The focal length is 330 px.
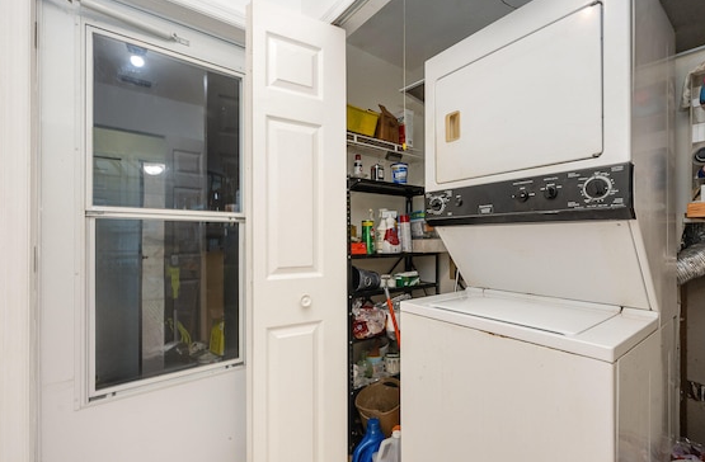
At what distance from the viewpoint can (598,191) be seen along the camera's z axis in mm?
981

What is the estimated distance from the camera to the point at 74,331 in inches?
60.6

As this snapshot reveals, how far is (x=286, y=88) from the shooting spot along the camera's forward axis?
1.59 m

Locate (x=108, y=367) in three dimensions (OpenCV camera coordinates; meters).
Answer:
(-1.13, 0.64, 1.64)

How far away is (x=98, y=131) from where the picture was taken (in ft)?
5.25

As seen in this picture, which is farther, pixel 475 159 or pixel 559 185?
pixel 475 159

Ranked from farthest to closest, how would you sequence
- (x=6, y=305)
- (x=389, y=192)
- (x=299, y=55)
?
1. (x=389, y=192)
2. (x=299, y=55)
3. (x=6, y=305)

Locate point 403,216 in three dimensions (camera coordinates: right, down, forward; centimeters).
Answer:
(35, -10, 222)

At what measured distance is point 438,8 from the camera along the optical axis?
199cm

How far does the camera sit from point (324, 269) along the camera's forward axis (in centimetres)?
168

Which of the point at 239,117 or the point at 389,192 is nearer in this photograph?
the point at 239,117

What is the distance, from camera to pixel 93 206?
5.17 feet

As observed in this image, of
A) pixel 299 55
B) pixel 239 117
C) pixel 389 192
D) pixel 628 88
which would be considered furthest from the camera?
pixel 389 192

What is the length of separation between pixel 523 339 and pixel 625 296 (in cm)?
47

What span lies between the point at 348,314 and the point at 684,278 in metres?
1.59

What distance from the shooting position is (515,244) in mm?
1311

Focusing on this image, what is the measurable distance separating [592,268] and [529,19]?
93 cm

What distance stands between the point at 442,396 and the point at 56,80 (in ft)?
6.75

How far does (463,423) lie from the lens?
1182 millimetres

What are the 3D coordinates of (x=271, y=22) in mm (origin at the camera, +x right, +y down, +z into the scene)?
(-363, -947, 1538)

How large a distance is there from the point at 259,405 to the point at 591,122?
1.69 metres

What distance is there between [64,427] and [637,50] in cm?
260

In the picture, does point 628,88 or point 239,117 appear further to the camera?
point 239,117
